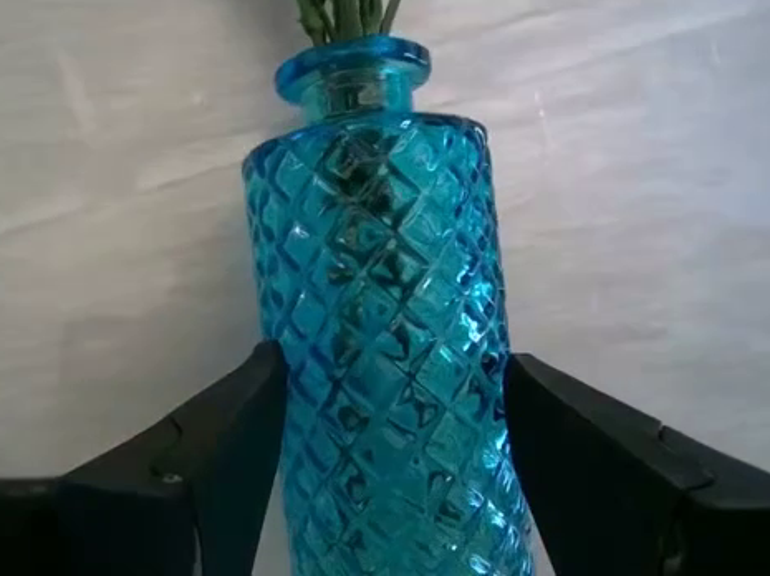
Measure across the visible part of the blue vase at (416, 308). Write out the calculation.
Real size ≈ 4.7 cm
Opposite edges: (261, 325), (502, 299)
Apparent size = √((502 - 261)² + (325 - 299)²) = 242 px
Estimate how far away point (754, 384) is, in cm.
14.1
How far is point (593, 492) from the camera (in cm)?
6.8
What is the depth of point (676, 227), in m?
0.135
